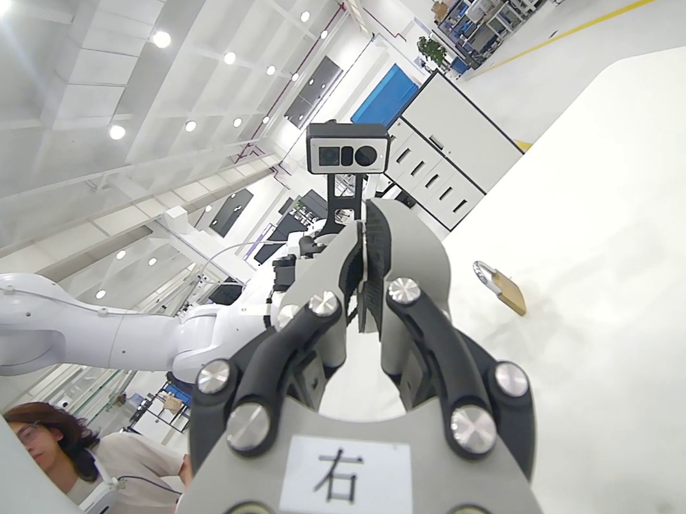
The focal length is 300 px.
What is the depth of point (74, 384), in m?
4.193
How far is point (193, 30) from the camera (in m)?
3.605
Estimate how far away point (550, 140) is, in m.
0.476
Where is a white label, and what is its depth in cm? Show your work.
Pixel: (333, 477)
Edges: (285, 473), (412, 484)
Apparent span = sqrt((412 - 285)**2 + (484 - 473)**2) = 127 px
Real span ~ 2.5 cm
Distance from the camera = focal length * real span / apparent span = 300 * 2.5 / 127 = 5.9 cm
